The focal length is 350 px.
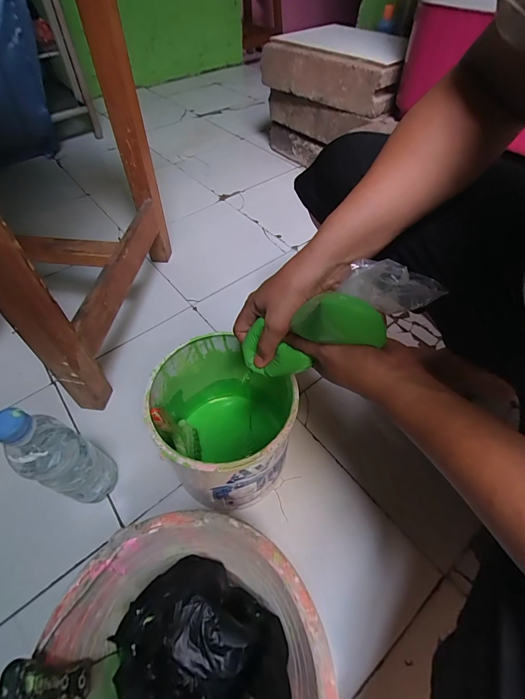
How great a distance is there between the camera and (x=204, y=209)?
96.5 centimetres

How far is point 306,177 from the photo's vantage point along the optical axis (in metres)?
0.441

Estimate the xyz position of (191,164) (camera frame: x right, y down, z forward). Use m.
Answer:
(-0.249, -0.645, 1.138)

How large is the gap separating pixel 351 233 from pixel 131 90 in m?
0.531

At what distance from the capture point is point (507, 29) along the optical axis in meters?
0.239

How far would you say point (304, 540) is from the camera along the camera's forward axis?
503mm

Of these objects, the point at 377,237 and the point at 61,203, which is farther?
the point at 61,203

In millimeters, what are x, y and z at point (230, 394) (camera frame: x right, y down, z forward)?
(-55, 71, 597)

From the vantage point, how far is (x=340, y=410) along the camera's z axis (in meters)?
0.589

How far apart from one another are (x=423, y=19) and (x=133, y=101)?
0.613 m

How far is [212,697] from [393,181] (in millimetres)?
553

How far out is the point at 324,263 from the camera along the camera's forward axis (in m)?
0.333

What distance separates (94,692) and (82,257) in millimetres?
559

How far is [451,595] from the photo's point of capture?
0.475 metres

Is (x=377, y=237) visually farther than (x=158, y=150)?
No

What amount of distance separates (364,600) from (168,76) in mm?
2266

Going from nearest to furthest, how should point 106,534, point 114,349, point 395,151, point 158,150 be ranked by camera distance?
point 395,151 < point 106,534 < point 114,349 < point 158,150

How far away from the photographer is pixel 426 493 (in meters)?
0.523

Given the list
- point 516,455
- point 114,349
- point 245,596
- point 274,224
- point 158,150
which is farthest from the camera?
point 158,150

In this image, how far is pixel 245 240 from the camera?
88.9cm

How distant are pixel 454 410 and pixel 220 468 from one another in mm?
223

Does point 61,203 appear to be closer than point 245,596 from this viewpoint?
No

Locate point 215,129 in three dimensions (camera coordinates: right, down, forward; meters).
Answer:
(-0.191, -0.890, 1.312)
